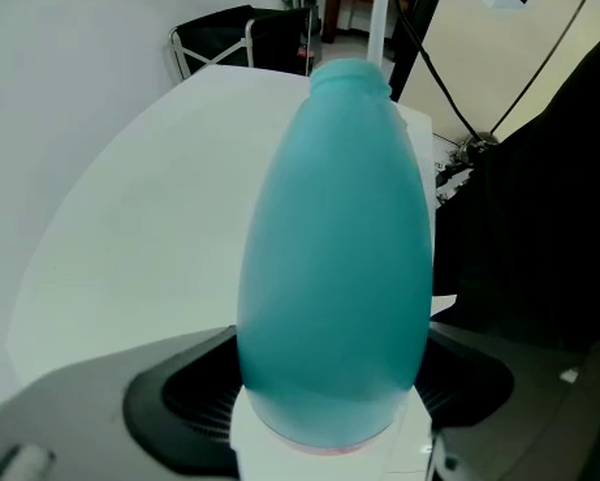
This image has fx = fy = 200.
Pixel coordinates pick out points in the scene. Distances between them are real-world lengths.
> For the log: distance between point (322, 394) and point (333, 134)?
10.2 cm
> Can you tell if point (206, 222) is closer to the camera than point (324, 198)?
nope
> Going by depth from the camera, is point (245, 163) the nearer one relative to point (328, 402)?
nope
> Is the camera more than 4 cm away from point (344, 309)?
yep
> From the camera, how far is point (322, 394)?
6.9 cm
